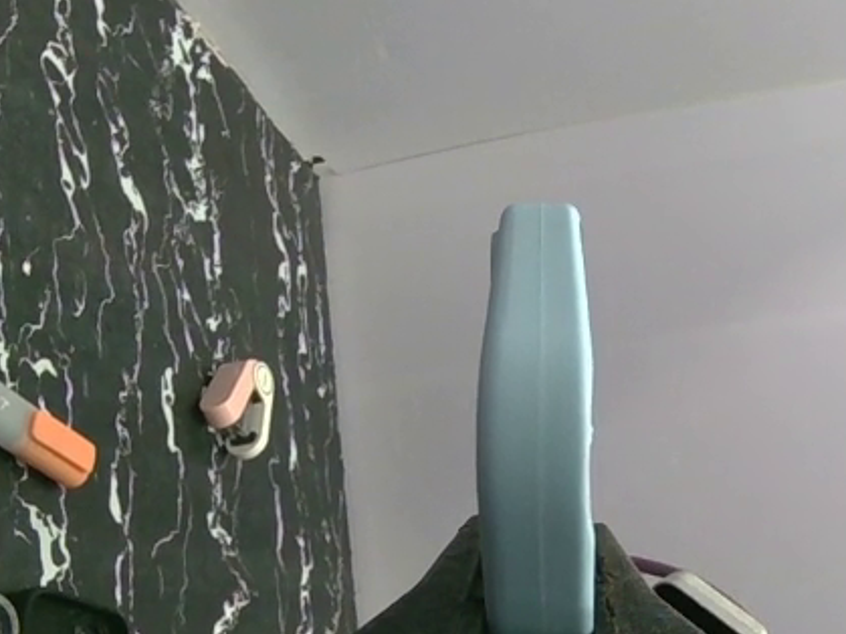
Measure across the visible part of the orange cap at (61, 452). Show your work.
Real size ≈ 3.4 cm
Opposite edges: (29, 433), (91, 470)
Size in the image = sqrt((91 - 29)^2 + (470 - 433)^2) = 72 px
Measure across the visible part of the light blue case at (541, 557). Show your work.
Real size ≈ 1.2 cm
Opposite edges: (483, 559), (592, 557)
Size in the image = sqrt((592 - 483)^2 + (559 - 557)^2) = 109 px
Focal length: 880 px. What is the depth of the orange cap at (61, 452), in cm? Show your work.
Distance from the camera = focal length * real size / size in the image = 880 * 3.4 / 72 = 41.6 cm
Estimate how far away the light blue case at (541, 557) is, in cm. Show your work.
Distance from the camera = focal length * real size / size in the image = 880 * 1.2 / 109 = 9.7 cm
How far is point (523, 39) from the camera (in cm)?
73.4
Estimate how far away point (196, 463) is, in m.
0.539
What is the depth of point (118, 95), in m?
0.515
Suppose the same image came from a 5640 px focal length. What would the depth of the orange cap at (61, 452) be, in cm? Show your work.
Distance from the camera = focal length * real size / size in the image = 5640 * 3.4 / 72 = 266.3 cm
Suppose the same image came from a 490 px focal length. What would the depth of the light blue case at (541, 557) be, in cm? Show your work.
Distance from the camera = focal length * real size / size in the image = 490 * 1.2 / 109 = 5.4 cm
